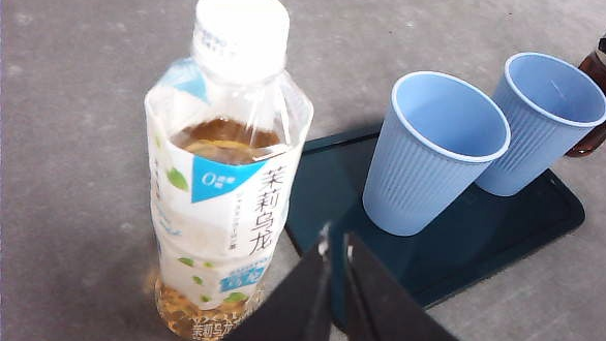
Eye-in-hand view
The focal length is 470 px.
Query: From the camera's view, if a tape measure were pulled out from the gripper to reach the cup at (445, 130), which way would it extend, left or right?
Result: Right
Query: Is nudging the cup at (445, 130) to the left in the camera frame the way to close the gap between it and the gripper?
Result: Yes
